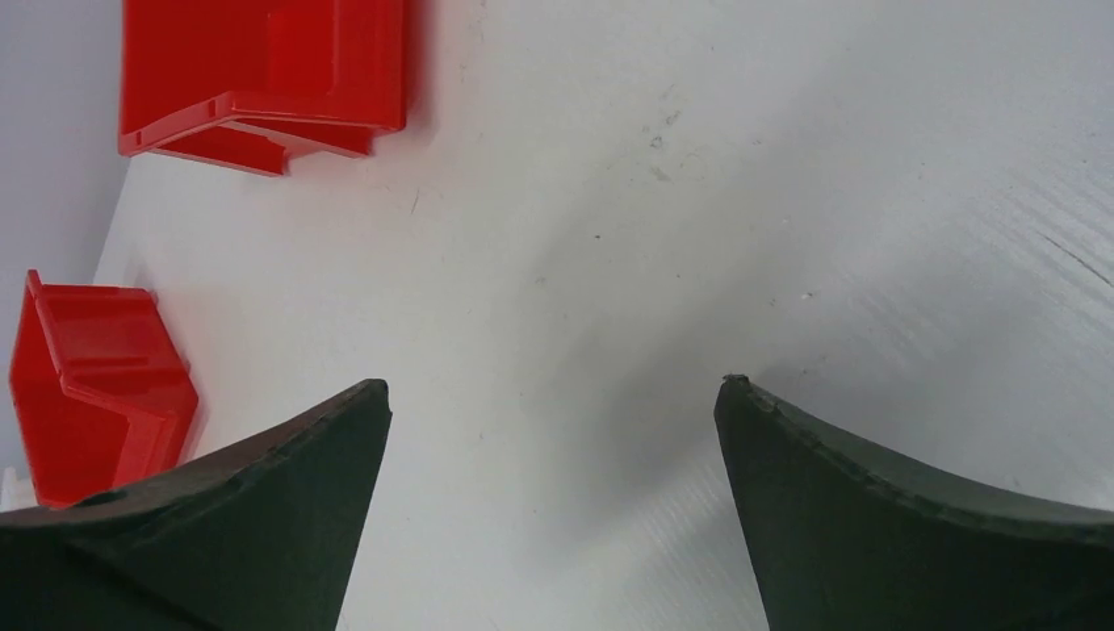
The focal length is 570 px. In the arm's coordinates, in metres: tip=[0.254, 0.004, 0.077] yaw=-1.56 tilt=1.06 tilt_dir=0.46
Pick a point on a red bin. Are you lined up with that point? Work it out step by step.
Red bin: pixel (103, 388)
Spot straight below the gripper: (666, 374)
Offset right in the image ≈ -0.397 m
Offset up in the image ≈ -0.023 m
Image right, in the arm's axes = (cos(yaw), sin(yaw)) = (cos(-1.56), sin(-1.56)) = (0.011, -1.000)
Image up, in the arm's axes = (-sin(yaw), cos(yaw)) = (1.000, 0.011)
Move = offset right * image right + offset up * image up = -0.397 * (0.011, -1.000) + (-0.023) * (1.000, 0.011) = (-0.027, 0.397) m
Goal = tip + move = (0.254, 0.004) + (-0.027, 0.397) = (0.227, 0.401) m
Distance to move = sqrt((-0.027)^2 + 0.397^2) = 0.398 m
Lined up (within 0.02 m)? 0.398 >= 0.02, so no
